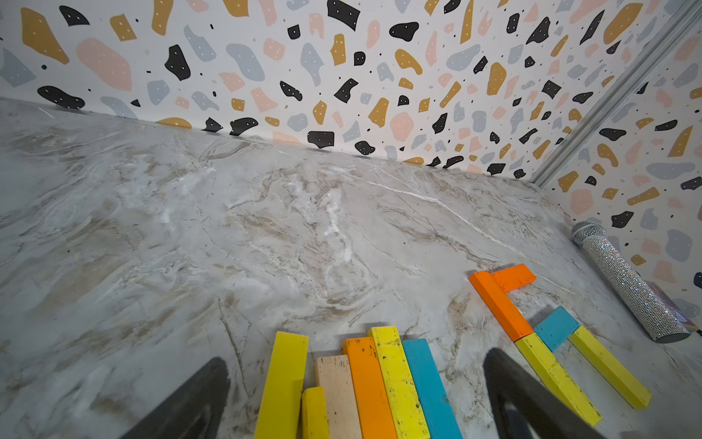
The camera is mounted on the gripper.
### The gripper needs to line up with the deep-yellow block at (279, 413); what side-to-side move does that take? Report lengths in mm. Digits only. Positive means right.
-50

### Does the deep yellow block at (406, 407) lie closer than 200 mm to the tips of the claw?
yes

### up/down in my cam frame to face the deep-yellow block at (279, 413)
down

